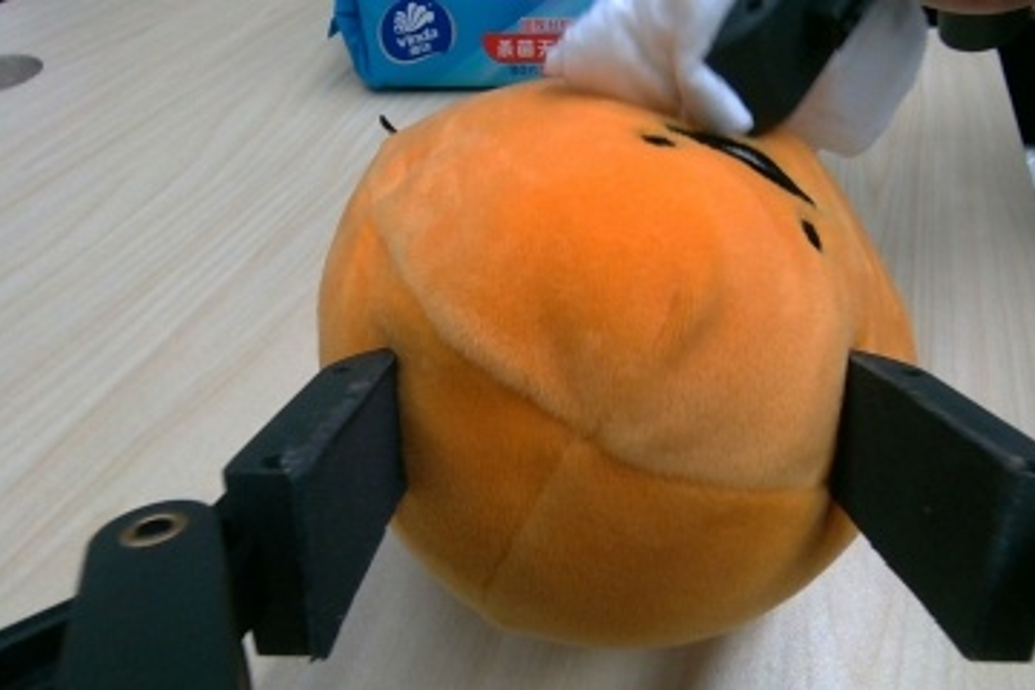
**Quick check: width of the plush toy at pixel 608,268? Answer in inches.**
3.1 in

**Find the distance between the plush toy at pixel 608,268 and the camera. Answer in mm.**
73 mm.

